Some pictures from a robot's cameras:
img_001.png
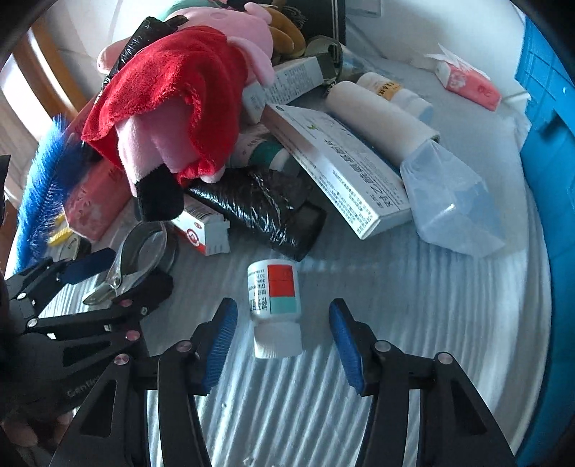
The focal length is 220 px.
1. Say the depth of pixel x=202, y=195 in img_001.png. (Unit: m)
0.132 m
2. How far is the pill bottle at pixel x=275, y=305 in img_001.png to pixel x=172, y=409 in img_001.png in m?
0.067 m
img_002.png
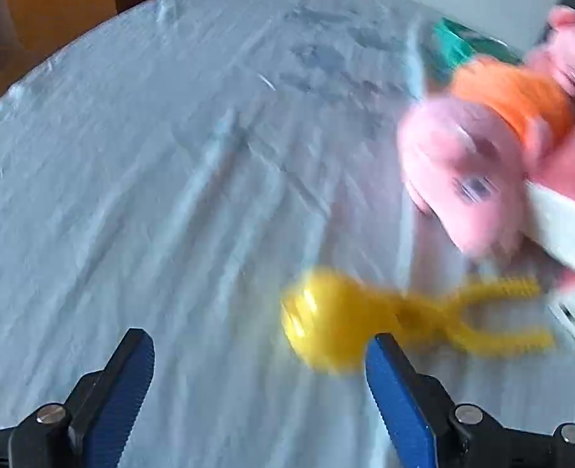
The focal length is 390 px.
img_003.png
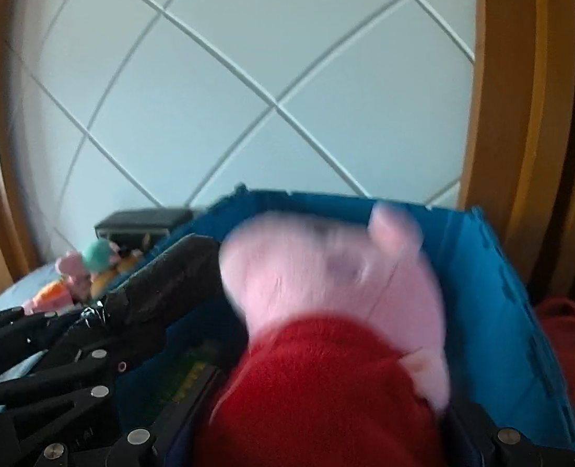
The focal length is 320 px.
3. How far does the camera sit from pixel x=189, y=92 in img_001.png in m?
0.071 m
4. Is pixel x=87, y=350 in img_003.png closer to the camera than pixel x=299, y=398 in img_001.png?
nope
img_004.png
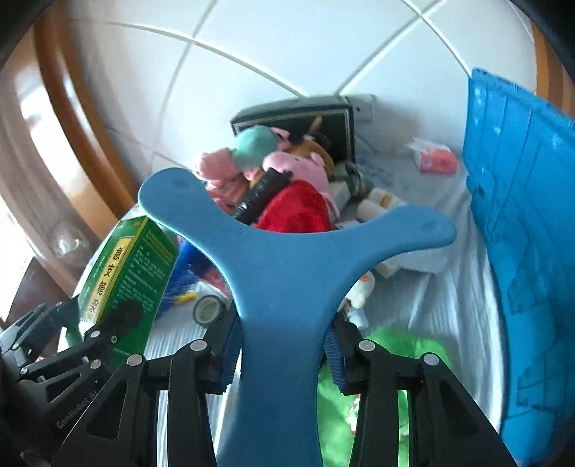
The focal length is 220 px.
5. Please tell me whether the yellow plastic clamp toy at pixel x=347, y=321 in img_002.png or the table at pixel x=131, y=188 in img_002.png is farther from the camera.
the table
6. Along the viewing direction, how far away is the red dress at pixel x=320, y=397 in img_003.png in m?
0.074 m
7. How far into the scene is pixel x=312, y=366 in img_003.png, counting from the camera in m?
0.081 m
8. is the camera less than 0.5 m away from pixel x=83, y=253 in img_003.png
nope
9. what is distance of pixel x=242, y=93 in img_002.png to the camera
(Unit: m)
0.311 m
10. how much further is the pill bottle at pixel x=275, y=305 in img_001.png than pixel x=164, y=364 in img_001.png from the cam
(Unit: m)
0.039 m
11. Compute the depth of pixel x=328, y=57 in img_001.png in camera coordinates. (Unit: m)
0.175 m
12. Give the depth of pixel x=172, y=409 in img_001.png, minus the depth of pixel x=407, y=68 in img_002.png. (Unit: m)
-0.320 m
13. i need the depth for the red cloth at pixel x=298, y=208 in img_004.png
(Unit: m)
0.281 m
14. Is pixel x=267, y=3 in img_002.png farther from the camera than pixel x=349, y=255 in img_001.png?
yep
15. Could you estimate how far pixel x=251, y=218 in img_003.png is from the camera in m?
0.547 m
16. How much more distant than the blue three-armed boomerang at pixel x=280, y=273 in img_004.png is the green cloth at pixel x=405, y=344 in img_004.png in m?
0.123 m
